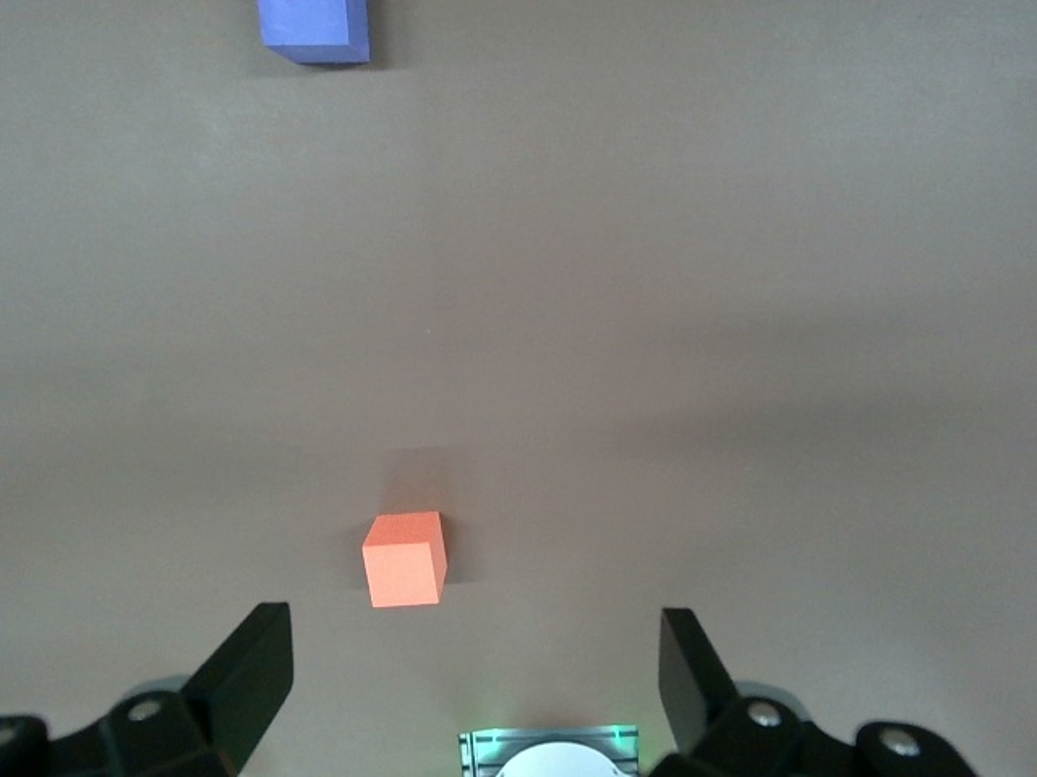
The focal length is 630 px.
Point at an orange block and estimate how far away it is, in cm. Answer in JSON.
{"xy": [405, 554], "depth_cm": 54.7}
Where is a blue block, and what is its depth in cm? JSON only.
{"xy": [308, 31], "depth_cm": 42.2}
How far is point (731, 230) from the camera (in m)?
0.52
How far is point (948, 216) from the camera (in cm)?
51.7
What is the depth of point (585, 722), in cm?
67.7
